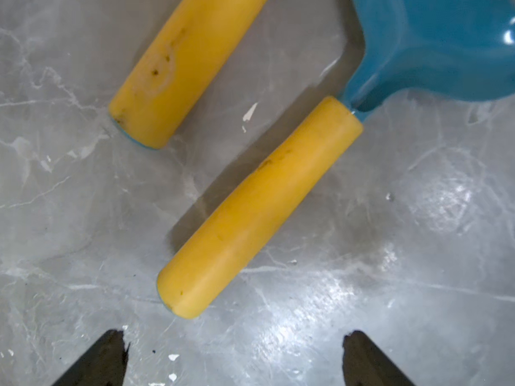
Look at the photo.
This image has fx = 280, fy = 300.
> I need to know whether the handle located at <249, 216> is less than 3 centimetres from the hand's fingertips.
no
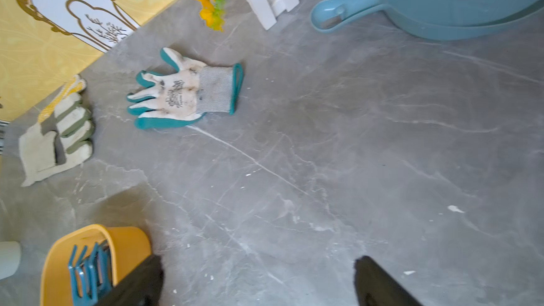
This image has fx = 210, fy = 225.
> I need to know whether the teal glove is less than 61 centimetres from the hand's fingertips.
yes
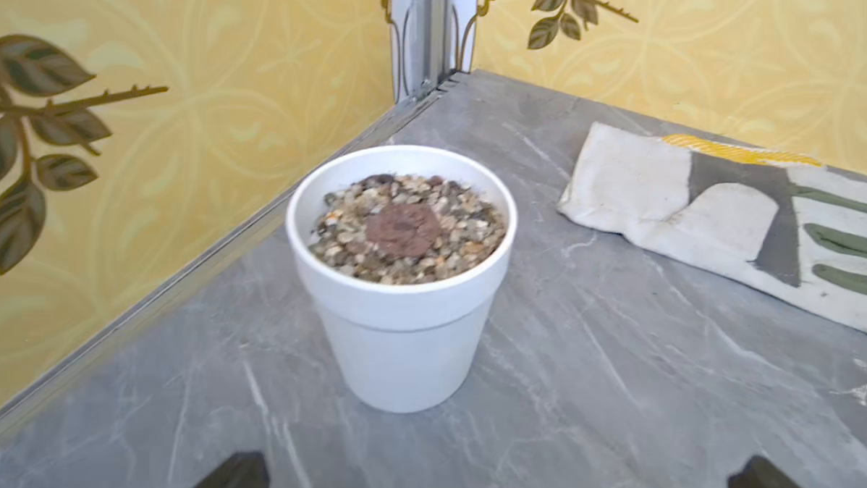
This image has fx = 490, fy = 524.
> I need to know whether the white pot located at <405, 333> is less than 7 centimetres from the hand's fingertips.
no
